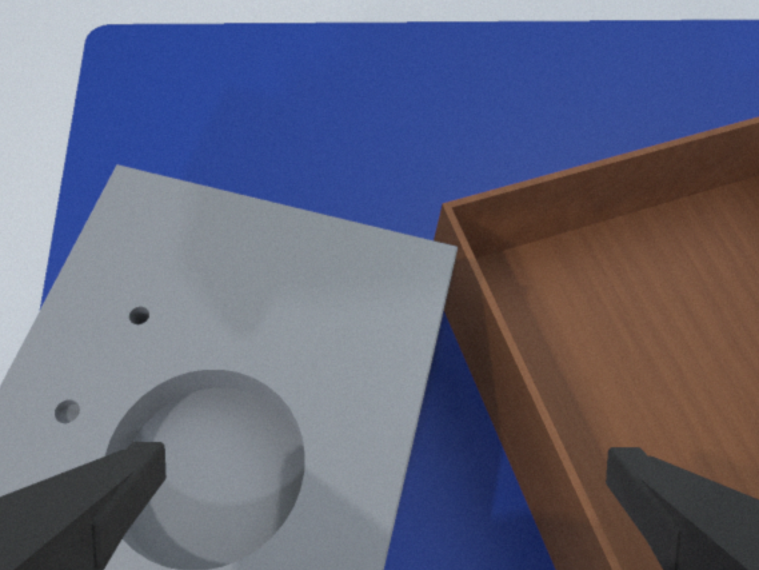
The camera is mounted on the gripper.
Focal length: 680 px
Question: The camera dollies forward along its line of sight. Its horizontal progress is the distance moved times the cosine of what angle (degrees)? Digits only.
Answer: 63

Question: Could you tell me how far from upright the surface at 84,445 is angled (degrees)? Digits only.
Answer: 90

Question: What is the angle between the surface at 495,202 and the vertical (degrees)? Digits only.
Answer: 1

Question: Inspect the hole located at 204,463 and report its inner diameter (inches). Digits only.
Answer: 2

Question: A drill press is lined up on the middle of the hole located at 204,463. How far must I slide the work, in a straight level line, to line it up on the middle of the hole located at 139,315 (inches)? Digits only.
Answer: 2

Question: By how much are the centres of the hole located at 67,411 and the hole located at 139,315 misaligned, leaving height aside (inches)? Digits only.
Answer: 1

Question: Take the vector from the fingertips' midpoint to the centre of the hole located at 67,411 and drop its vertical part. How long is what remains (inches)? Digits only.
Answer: 3

